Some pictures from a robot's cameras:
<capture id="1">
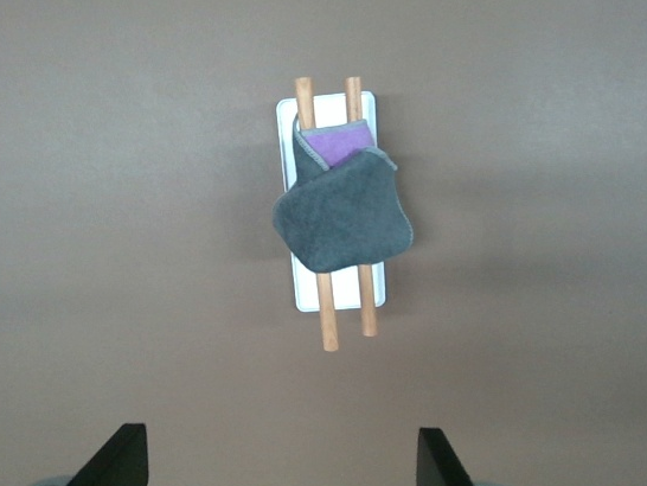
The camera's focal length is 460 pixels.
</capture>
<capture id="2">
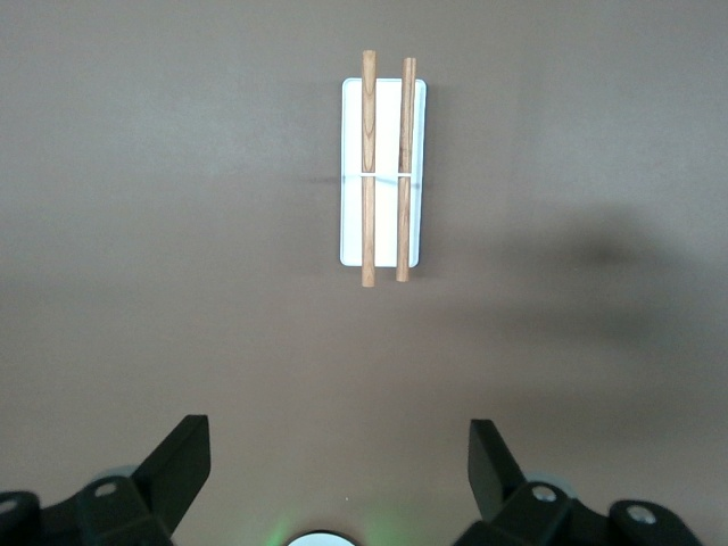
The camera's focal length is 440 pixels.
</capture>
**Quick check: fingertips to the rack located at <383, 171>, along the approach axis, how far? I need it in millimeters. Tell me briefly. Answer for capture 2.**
Estimated 399 mm.

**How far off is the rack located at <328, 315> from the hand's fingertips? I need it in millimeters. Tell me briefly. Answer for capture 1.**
My estimate: 264 mm.

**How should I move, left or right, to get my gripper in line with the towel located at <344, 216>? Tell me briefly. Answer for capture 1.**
Looks like right.

